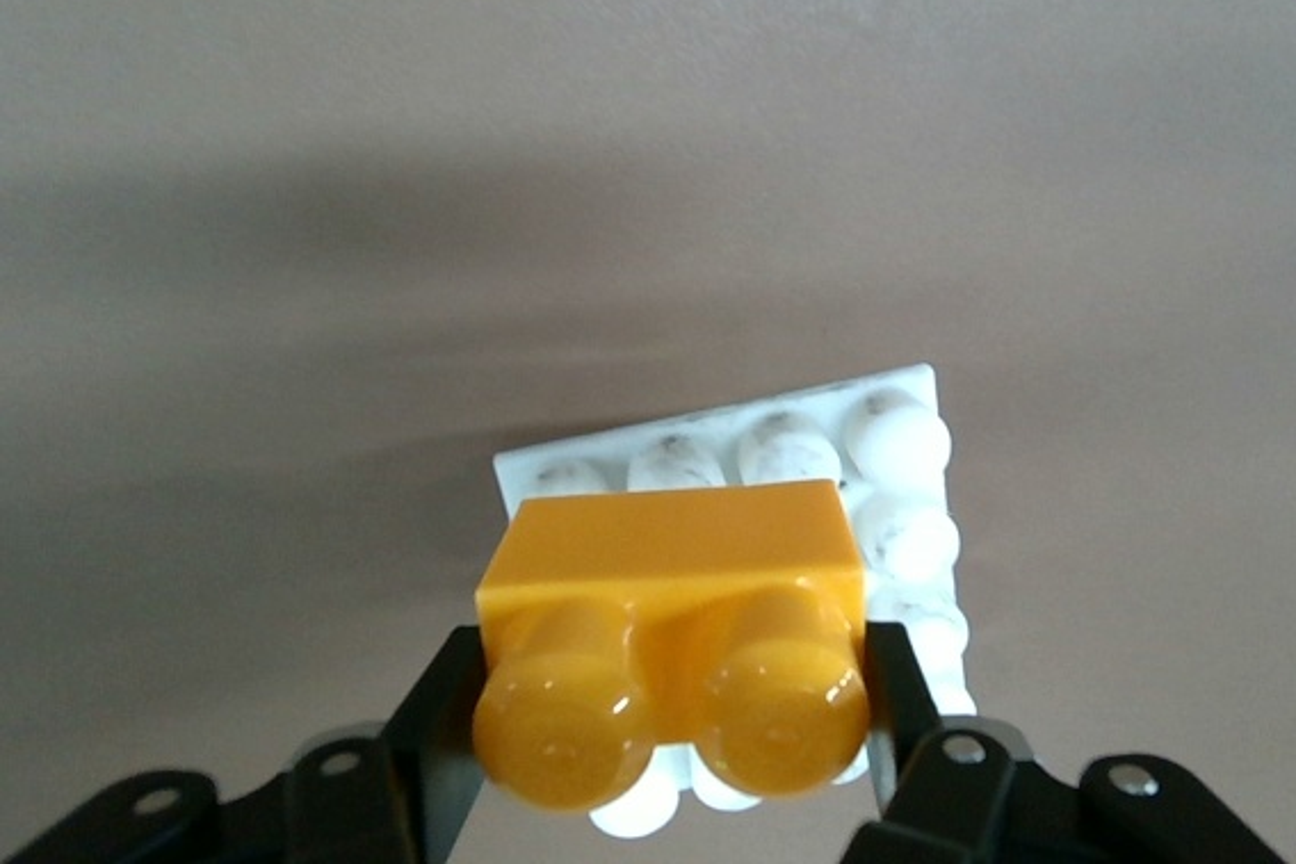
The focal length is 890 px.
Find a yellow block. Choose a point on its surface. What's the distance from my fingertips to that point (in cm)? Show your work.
Where the fingertips would meet: at (681, 660), depth ≈ 16.4 cm
Yellow block: at (646, 618), depth ≈ 13.5 cm
Forward = object depth - fingertip depth = 13.5 - 16.4 = -2.9 cm
Right of the fingertips ≈ -0.3 cm
Down from the fingertips ≈ -1.8 cm
Total distance = sqrt(forward^2 + right^2 + down^2) = sqrt((-2.9)^2 + (-0.3)^2 + (-1.8)^2) = 3.4 cm
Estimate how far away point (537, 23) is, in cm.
21.8
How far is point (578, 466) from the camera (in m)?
0.240
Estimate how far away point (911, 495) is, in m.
0.251
